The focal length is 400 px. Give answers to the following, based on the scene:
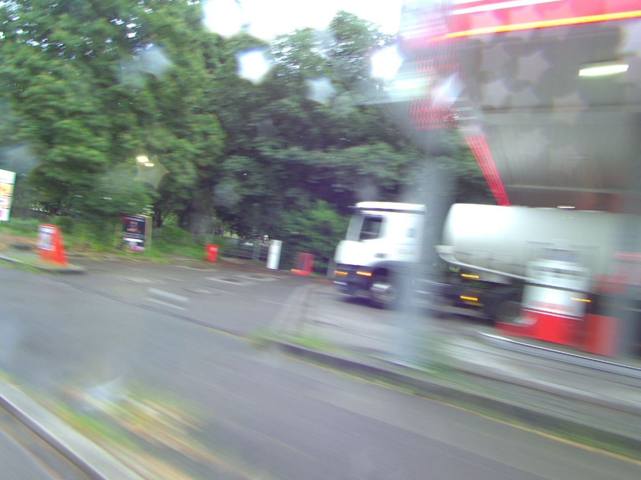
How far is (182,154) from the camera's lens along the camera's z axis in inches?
725

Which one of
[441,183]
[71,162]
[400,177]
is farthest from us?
[400,177]

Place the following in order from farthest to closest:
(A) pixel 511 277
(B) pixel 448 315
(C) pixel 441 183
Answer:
(B) pixel 448 315 > (A) pixel 511 277 > (C) pixel 441 183

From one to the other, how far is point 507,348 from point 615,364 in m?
1.75

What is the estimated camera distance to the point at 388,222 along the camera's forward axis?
11314 mm

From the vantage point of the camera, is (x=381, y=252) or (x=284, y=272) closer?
(x=381, y=252)

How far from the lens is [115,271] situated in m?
11.7

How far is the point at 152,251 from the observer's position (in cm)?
1711

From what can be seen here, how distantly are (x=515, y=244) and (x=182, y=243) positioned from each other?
15680 mm

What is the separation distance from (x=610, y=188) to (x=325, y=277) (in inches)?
456

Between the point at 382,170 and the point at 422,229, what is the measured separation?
13.7 metres

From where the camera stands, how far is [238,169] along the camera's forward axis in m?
19.1

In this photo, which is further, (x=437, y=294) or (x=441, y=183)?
(x=437, y=294)

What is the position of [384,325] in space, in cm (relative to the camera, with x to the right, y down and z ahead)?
(141, 181, 860)

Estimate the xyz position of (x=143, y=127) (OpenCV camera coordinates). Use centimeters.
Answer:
(-783, -480, 1804)

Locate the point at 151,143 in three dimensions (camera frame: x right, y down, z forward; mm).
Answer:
(-7523, -4126, 18065)

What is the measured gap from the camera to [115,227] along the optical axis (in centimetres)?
1546

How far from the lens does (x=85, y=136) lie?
13817 millimetres

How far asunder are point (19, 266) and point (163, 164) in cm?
810

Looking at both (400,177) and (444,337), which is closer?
(444,337)

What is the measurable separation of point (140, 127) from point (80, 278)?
10.4 m

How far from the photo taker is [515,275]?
35.1ft

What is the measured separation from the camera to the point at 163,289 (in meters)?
9.72
